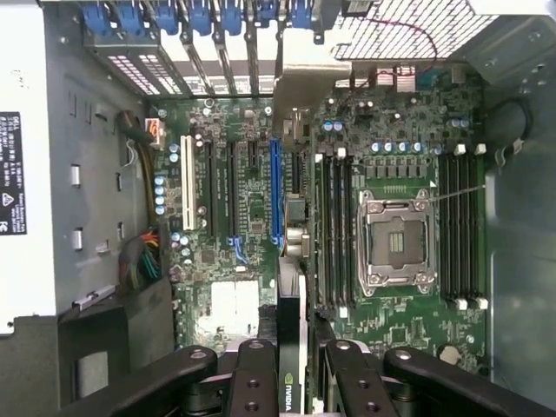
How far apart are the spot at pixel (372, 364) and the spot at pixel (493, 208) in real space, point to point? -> 11 inches.
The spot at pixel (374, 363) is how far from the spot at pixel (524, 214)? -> 10 inches.
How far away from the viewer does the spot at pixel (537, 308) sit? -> 11 inches.
